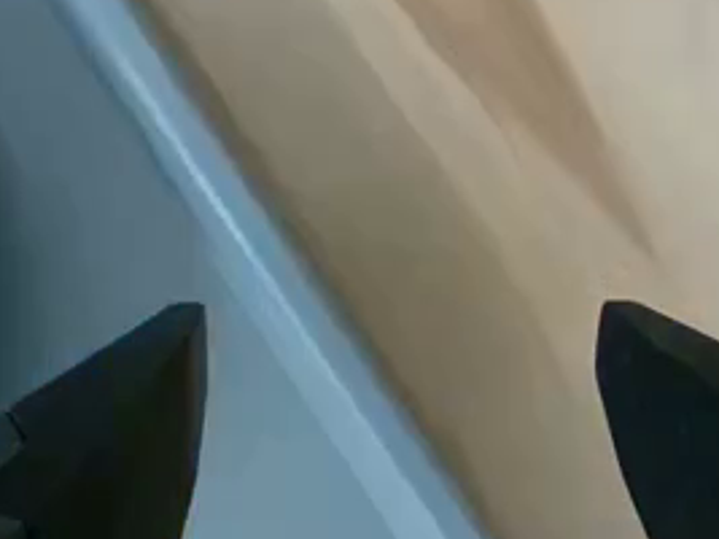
[request] What distance is the surface at x=241, y=30 from the camera at? Reply in plain English.
[reply] About 22 centimeters from the camera.
[request] What is the depth value of the surface at x=491, y=419? Reply in plain English.
[reply] It's roughly 22 centimeters from the lens.
[request] Camera-to-surface at x=591, y=316 range? Reply in plain English.
[reply] Maybe 22 centimeters.
[request] Report the depth value at the surface at x=698, y=287. Reply in plain English.
[reply] Roughly 21 centimeters.
